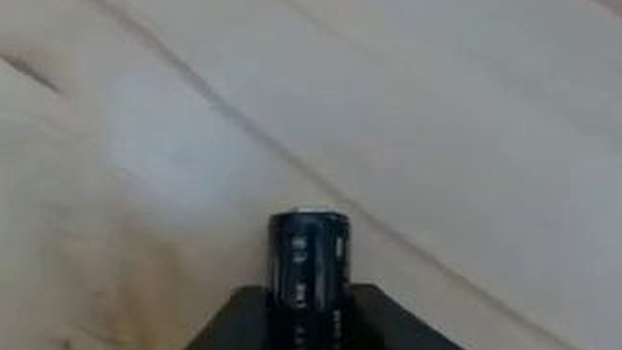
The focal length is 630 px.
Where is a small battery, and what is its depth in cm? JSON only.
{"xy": [310, 233], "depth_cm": 9.4}
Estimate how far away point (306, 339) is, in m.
0.09
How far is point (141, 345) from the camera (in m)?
0.11
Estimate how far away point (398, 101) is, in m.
0.11
